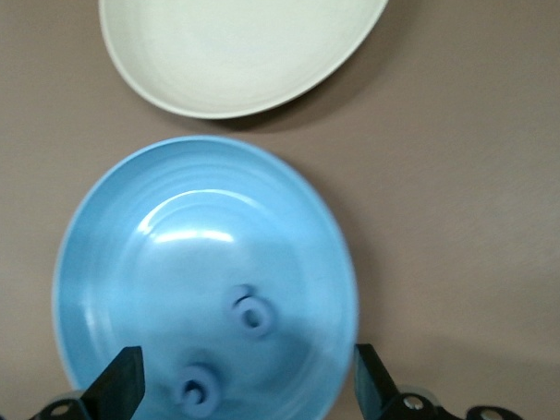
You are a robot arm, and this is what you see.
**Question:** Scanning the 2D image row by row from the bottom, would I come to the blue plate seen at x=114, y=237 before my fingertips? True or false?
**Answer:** False.

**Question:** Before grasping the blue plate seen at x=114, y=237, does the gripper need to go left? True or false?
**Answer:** True.

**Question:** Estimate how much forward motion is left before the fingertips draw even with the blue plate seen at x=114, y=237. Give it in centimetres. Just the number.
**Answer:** 8.1

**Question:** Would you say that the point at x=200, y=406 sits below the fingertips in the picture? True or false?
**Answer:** True.

